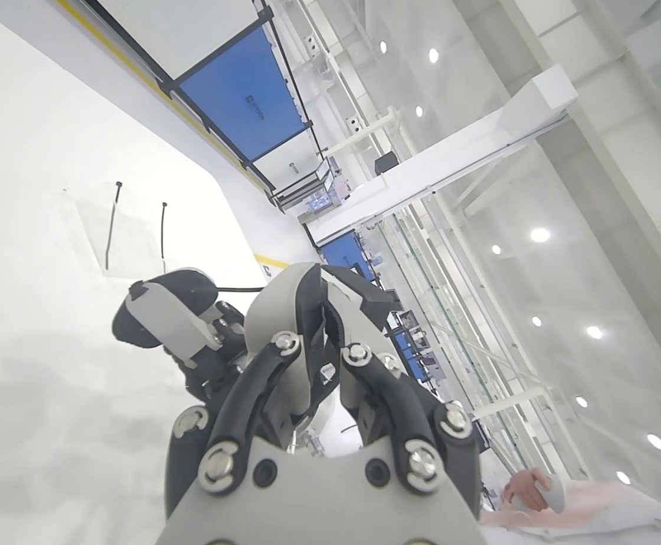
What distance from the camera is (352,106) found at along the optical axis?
14.986 ft

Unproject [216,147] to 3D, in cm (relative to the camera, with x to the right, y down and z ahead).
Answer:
(-106.1, -116.1, 249.5)

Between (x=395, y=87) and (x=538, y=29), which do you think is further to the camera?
(x=395, y=87)

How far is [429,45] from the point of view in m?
3.478

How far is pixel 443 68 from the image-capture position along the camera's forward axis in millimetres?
3431

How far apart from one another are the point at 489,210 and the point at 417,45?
7.835 ft

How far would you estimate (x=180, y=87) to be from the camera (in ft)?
6.525

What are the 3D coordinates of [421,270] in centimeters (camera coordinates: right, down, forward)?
(165.2, -2.6, 500.0)

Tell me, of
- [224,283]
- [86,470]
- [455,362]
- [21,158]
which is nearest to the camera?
[86,470]

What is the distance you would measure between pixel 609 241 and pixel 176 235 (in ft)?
11.346

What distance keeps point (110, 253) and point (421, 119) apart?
16.016 feet

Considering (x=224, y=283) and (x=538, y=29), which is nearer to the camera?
(x=224, y=283)

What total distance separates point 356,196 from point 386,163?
0.663 metres

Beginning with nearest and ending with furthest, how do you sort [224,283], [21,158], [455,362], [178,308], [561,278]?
[178,308] → [21,158] → [224,283] → [561,278] → [455,362]

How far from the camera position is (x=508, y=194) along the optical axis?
3450mm

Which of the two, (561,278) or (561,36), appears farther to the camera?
(561,278)

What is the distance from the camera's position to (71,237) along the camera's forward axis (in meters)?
0.254

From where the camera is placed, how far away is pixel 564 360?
140.01 inches

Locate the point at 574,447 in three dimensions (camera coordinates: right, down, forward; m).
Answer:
(3.438, 2.453, 3.721)

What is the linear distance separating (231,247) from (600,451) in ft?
17.346

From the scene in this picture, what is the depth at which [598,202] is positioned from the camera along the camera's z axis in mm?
2454

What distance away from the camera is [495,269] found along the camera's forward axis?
4232 mm

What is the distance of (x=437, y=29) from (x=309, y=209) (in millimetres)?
2579
